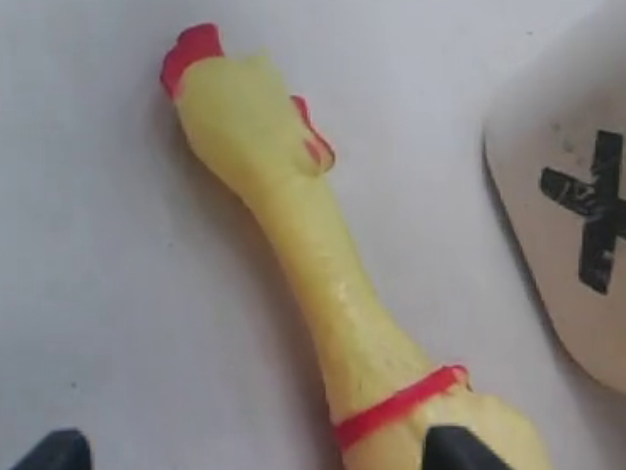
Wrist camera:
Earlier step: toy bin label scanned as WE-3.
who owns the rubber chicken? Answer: Can't tell who owns it from a photo.
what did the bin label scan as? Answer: WE-3
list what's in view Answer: rubber chicken, whitish object with black mark, gripper tips, pale surface
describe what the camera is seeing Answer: A yellow rubber chicken with red details lies on a pale surface, next to a whitish object with a black cross-shaped mark, with dark gripper tips at the bottom edge.
Pixel column 100, row 341 vs pixel column 555, row 21, which is nearer the lens? Answer: Pixel column 100, row 341
Does pixel column 282, row 100 or pixel column 353, row 97 sit farther from the camera? Answer: Pixel column 353, row 97
In this picture, how far from the camera is the chicken located at column 321, row 257? Roughly is fine. Answer: 29 cm
